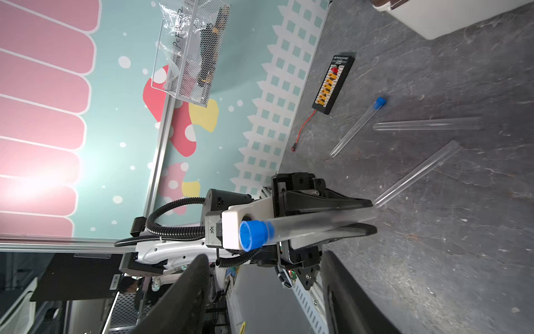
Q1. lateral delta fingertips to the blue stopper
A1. 0.3 inches to the left

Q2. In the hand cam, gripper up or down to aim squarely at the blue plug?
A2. up

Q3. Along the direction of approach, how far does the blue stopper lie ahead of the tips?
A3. 0.9 inches

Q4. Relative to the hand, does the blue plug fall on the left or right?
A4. right

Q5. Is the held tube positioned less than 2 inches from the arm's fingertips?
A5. no

